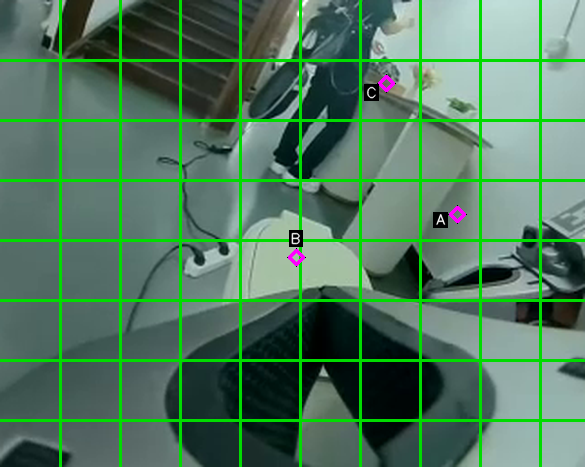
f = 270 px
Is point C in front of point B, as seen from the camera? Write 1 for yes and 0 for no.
0

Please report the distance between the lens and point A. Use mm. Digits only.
1306

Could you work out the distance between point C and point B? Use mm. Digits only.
1455

